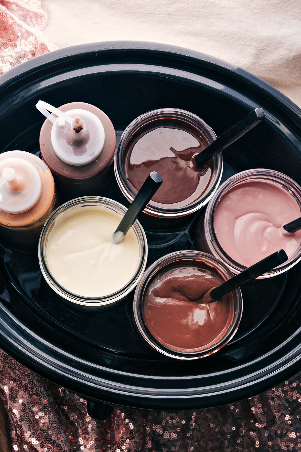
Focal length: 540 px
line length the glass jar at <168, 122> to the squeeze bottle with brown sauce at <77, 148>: 8.9 cm
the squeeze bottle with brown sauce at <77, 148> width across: 5.4 cm
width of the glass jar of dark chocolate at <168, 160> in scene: 8.6 cm
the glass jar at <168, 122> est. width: 8.5 cm
